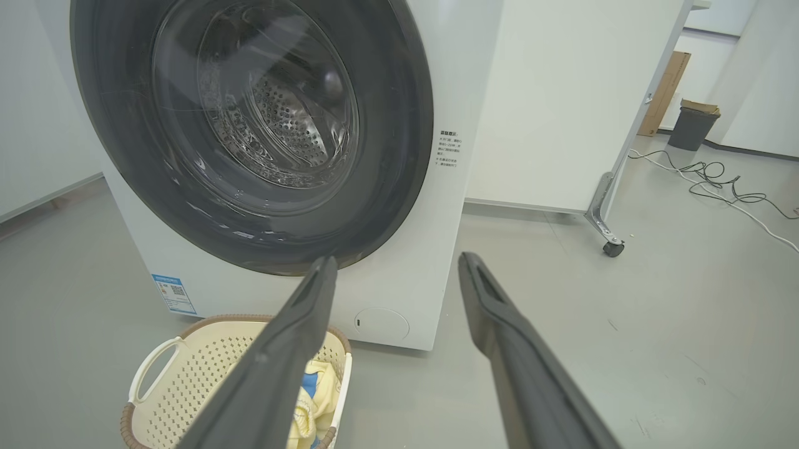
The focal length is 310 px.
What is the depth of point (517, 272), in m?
0.915
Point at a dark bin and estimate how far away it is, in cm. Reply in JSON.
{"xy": [691, 127], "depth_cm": 226.1}
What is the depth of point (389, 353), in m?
0.654
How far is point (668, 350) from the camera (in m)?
0.701
